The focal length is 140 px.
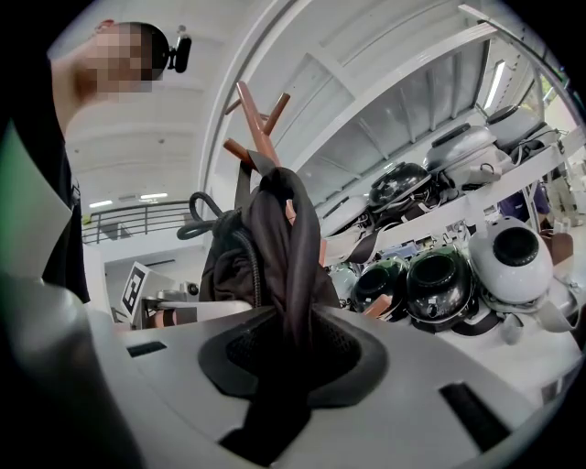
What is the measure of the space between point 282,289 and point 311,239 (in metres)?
0.044

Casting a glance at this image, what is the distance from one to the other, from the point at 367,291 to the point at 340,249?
0.373 meters

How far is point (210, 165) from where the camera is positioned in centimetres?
154.5

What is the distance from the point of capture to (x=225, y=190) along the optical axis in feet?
4.684

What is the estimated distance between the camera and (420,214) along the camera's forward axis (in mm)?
315

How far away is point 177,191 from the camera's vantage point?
3.807 meters

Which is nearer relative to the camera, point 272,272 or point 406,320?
point 272,272

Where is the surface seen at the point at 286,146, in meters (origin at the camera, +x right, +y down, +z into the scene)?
(-0.124, -1.221, 1.700)

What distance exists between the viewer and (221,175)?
144.6 centimetres

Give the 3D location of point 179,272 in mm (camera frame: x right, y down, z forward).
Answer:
(-3248, 1040, 3189)

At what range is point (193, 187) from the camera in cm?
396.7

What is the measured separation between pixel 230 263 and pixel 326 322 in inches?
3.99

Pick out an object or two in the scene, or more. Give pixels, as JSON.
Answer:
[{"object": "narrow strap", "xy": [241, 187]}]

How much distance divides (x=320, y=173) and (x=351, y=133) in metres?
0.284

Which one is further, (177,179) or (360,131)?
(177,179)

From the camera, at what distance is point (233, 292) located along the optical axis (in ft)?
0.406

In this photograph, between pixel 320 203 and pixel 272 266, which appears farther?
pixel 320 203

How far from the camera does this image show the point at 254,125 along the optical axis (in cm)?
23.8
